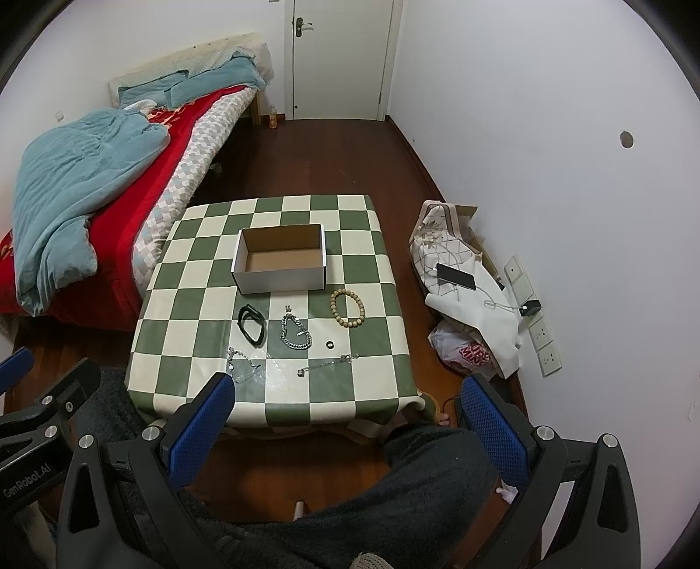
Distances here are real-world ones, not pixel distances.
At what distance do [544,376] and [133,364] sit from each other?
112.3cm

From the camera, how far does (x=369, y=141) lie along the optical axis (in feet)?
6.146

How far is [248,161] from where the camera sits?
160.6cm

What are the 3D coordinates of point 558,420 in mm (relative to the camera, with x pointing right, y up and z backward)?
(664, -392, -592)

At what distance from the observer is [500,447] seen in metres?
0.070

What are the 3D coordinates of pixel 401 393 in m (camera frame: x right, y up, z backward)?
(0.091, -0.165, -0.438)

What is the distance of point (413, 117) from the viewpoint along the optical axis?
5.218ft

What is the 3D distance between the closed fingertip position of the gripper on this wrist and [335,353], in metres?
0.346

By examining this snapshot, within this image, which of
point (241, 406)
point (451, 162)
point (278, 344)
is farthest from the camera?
point (451, 162)

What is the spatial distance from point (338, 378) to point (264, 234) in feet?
1.091

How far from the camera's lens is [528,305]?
28.28 inches

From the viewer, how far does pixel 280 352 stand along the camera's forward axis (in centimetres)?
46.2

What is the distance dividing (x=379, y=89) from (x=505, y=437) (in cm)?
263.8

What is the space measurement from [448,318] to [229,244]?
2.319ft

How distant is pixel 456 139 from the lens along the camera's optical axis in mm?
1125

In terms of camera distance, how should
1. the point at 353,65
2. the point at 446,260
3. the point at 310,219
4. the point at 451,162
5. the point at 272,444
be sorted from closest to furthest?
the point at 310,219 < the point at 272,444 < the point at 446,260 < the point at 451,162 < the point at 353,65

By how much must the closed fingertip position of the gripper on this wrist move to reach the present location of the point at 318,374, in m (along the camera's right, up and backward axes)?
(-0.053, -0.096, -0.316)

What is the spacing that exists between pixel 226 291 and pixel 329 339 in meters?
0.239

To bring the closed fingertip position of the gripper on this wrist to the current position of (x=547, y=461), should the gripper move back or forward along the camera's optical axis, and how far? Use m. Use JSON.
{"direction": "back", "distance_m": 0.080}

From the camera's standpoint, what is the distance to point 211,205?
2.199 ft

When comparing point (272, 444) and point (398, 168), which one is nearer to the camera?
point (272, 444)

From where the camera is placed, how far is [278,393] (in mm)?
420

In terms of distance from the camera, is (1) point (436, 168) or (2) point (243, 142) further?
(2) point (243, 142)

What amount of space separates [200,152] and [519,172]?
1.229 m

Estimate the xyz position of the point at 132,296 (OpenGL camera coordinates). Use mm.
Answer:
(-602, 1, -575)

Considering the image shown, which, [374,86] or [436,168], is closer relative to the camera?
[436,168]

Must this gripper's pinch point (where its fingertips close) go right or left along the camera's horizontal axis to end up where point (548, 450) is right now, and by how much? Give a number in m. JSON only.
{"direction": "right", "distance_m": 0.058}
